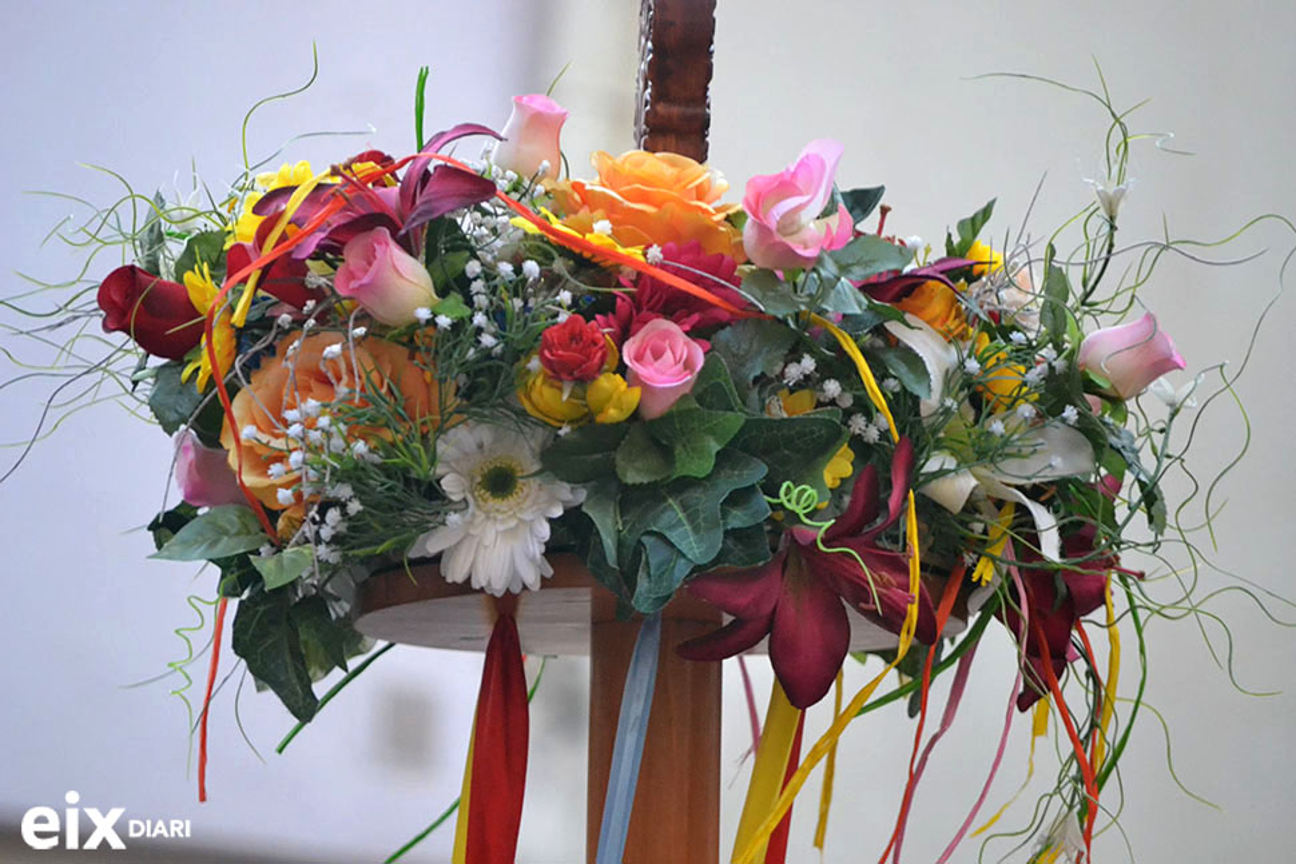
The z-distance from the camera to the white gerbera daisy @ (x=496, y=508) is 1.2 m.
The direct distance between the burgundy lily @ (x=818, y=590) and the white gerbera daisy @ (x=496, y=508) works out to 0.2 m.
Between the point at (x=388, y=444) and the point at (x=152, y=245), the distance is 0.3 m.
